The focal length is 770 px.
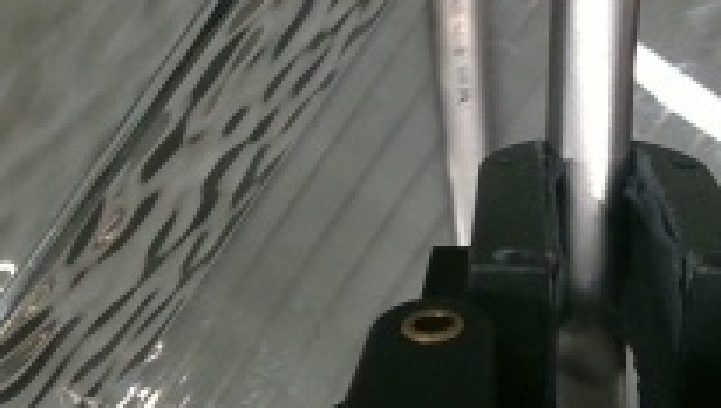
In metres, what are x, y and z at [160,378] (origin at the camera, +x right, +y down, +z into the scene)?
(-0.044, 0.040, 0.191)

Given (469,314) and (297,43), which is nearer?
(469,314)

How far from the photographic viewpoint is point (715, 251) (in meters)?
0.071

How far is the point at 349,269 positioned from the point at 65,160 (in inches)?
2.52

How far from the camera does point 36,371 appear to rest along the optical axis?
140 mm

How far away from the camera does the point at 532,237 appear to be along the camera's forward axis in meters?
0.077

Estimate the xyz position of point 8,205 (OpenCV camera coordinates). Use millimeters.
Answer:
(-67, 0, 164)

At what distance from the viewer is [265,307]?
187 mm

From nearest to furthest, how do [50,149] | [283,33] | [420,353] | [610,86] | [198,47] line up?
[420,353]
[610,86]
[198,47]
[283,33]
[50,149]

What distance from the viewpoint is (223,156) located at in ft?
0.500

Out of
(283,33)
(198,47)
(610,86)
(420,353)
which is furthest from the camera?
(283,33)

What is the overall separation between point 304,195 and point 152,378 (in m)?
0.054

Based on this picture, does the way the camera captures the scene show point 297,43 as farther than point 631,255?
Yes

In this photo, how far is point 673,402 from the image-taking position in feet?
0.238

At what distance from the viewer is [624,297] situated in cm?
9.1

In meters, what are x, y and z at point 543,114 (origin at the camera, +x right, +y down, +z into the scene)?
(0.043, -0.021, 0.175)

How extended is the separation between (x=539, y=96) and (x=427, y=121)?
0.089 ft

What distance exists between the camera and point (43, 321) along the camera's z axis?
0.427 ft

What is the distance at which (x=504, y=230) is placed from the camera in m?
0.080

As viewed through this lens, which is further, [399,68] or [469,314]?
[399,68]

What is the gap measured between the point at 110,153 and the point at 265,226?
73mm

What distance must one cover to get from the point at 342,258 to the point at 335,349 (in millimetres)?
21

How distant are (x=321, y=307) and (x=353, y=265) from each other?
1.2cm
